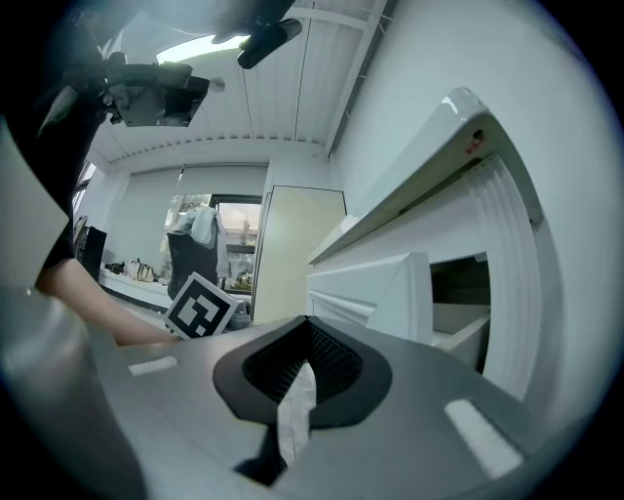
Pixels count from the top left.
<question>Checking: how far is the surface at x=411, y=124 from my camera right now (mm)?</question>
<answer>The surface at x=411, y=124 sits about 614 mm away.</answer>
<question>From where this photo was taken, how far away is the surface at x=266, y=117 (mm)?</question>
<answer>I'd estimate 1729 mm.</answer>
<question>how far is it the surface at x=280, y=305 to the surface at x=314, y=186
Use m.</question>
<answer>roughly 1.663 m</answer>
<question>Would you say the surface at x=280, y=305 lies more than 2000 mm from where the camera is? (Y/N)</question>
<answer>N.</answer>
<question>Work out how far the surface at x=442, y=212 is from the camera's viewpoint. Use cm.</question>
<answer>It's roughly 15.4 cm from the lens.</answer>
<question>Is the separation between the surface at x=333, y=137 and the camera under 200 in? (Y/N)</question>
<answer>Y.</answer>
